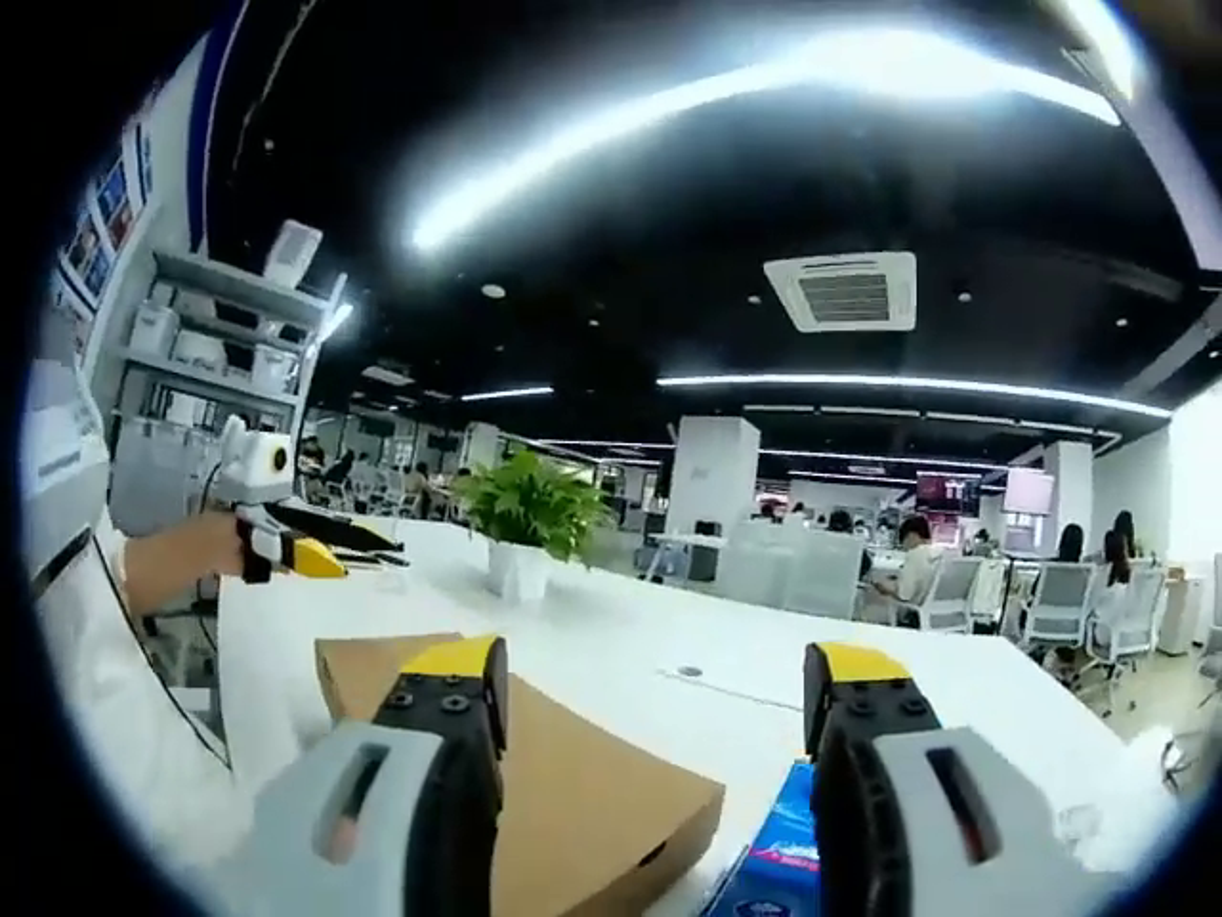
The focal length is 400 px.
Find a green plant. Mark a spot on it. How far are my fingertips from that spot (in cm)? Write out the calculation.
Where the fingertips would meet: at (677, 630), depth ≈ 12.8 cm
Green plant: at (524, 501), depth ≈ 80.3 cm
Ahead = object depth - fingertip depth = 80.3 - 12.8 = 67.5 cm
Right of the fingertips ≈ -25.8 cm
Down from the fingertips ≈ 1.8 cm
Distance = √(ahead² + right² + down²) = √(67.5² + (-25.8)² + 1.8²) = 72.3 cm
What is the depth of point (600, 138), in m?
1.511
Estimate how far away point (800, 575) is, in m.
1.112
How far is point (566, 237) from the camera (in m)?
2.363
